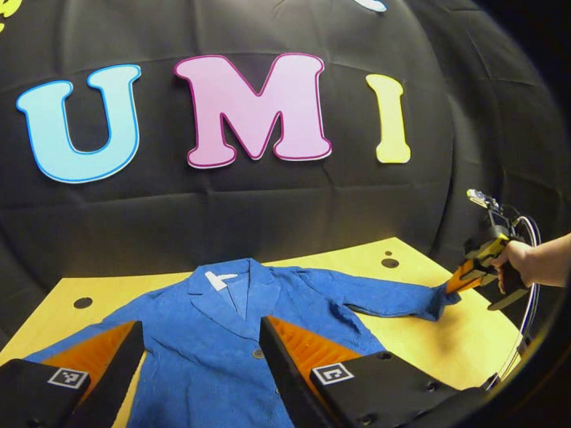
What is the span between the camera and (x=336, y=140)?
650mm

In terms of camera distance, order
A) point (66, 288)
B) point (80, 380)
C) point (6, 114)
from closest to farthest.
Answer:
point (80, 380)
point (6, 114)
point (66, 288)

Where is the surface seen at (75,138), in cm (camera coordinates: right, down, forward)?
(-45.9, -20.8, 41.4)

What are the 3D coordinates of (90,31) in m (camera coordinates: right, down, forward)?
(-0.398, -0.517, 0.324)

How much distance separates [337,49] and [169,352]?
2.893ft

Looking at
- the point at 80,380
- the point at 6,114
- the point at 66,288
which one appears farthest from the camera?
the point at 66,288

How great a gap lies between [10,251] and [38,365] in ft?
2.623

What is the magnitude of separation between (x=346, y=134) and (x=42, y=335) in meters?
0.925

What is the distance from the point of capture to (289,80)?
550 millimetres

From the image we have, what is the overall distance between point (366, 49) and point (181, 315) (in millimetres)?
951

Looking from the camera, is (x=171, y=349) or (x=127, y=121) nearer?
(x=171, y=349)

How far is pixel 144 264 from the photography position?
60.9 cm

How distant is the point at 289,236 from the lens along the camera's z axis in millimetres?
710

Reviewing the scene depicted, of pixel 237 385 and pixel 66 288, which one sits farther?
pixel 66 288

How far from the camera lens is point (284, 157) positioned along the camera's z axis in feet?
2.010

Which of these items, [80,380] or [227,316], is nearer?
[80,380]

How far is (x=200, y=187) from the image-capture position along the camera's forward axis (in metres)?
0.581

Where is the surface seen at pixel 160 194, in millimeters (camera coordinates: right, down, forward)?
(-292, -54, 551)

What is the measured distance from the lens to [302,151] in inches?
24.59

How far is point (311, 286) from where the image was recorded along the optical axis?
610 mm

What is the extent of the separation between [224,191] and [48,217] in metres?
0.486

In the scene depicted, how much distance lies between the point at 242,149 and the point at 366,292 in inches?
19.44

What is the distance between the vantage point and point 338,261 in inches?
28.98
